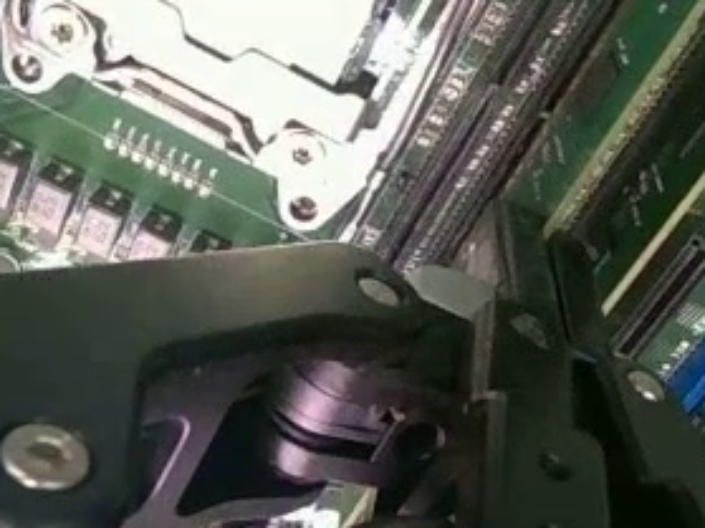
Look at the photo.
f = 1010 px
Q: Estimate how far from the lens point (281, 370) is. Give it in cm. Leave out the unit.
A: 11.3
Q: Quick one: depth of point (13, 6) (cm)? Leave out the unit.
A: 18.2
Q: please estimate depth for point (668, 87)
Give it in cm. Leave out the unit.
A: 17.2
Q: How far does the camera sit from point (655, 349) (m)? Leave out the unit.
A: 0.201
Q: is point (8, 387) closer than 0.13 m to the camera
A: yep
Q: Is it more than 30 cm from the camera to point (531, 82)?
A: nope
